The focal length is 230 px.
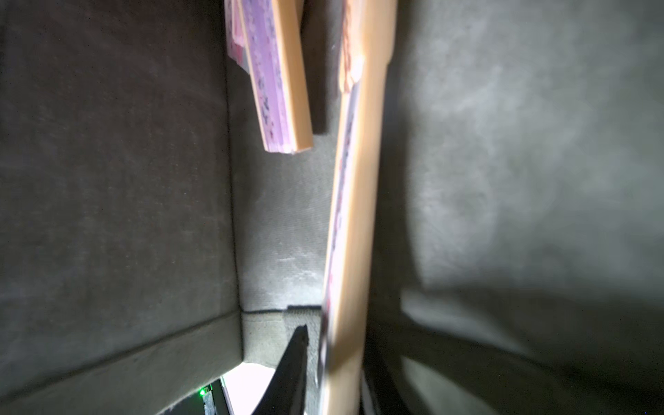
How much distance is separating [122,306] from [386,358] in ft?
0.354

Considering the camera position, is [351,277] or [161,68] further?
[161,68]

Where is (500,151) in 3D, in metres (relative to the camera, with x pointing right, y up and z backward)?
(0.039, 0.012, -0.054)

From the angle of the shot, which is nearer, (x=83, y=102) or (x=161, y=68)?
(x=83, y=102)

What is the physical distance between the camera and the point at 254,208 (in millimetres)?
139

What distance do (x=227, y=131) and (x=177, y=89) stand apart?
0.035m

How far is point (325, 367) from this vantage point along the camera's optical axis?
75 mm

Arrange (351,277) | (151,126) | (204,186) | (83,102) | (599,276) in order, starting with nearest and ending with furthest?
1. (599,276)
2. (351,277)
3. (83,102)
4. (151,126)
5. (204,186)

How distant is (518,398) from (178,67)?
189 mm

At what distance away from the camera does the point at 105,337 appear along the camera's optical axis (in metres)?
0.091

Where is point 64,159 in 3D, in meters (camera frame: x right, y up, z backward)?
(-0.099, 0.016, -0.086)

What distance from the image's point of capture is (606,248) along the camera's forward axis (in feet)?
0.143

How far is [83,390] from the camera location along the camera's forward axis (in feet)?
0.274

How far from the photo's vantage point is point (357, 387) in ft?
0.251

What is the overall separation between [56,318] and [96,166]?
0.174 ft

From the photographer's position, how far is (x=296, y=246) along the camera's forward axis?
0.387 feet

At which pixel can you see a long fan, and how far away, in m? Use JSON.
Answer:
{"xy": [354, 215], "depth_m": 0.071}

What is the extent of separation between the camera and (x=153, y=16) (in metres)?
0.120
